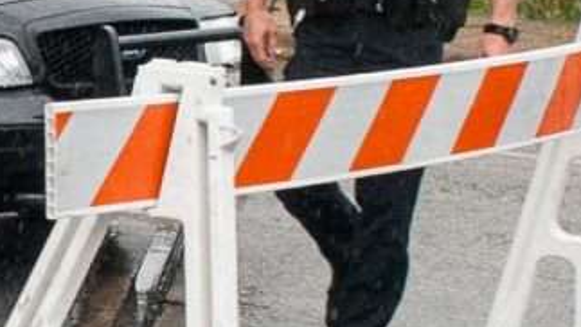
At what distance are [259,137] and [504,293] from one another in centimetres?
218

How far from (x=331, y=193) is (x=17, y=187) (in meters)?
1.36

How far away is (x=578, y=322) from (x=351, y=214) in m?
0.67

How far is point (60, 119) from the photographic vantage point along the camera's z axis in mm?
7130

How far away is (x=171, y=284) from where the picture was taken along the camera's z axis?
38.1 ft

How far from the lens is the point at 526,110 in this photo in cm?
945

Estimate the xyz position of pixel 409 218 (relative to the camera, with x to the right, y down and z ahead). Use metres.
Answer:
(0.31, 0.14, 9.92)

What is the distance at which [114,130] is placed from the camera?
23.6 feet

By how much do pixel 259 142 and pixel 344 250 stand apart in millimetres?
2110

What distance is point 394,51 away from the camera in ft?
32.3

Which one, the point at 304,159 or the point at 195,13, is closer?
the point at 304,159

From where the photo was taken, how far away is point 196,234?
729 centimetres

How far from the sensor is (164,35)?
372 inches

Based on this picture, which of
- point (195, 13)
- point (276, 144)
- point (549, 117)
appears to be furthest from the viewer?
point (195, 13)

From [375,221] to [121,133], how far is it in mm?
2705

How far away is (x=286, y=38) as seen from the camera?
20.9 meters

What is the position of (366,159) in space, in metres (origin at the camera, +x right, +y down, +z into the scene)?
(0.17, -0.01, 8.60)

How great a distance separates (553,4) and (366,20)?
24515 mm

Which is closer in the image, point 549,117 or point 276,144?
point 276,144

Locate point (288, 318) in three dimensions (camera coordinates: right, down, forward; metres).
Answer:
(-0.01, 0.46, 11.29)

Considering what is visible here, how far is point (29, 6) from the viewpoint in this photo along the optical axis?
11354 mm

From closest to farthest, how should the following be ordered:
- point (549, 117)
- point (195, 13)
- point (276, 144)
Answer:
point (276, 144) → point (549, 117) → point (195, 13)
